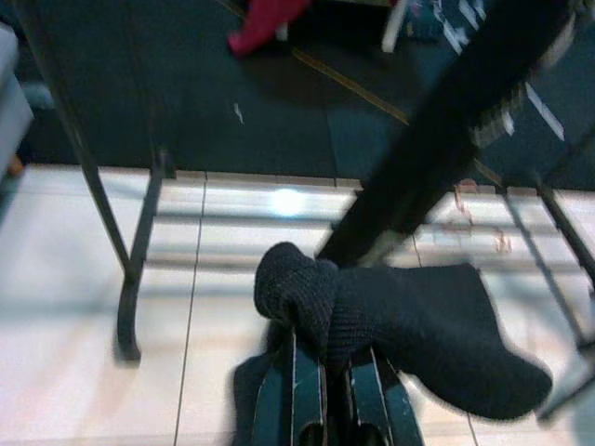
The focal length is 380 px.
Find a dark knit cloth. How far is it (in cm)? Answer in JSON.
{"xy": [429, 318], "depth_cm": 9.3}
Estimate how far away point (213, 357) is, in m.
0.783
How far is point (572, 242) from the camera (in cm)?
89.4
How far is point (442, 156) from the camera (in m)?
0.348
